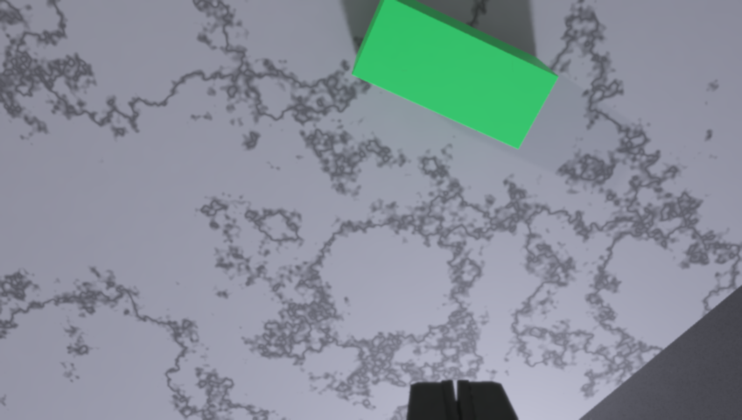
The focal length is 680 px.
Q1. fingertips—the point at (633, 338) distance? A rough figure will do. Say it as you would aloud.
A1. forty centimetres

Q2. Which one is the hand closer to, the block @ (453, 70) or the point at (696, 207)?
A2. the block @ (453, 70)

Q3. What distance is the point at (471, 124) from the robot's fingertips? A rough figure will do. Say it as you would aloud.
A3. twenty-six centimetres

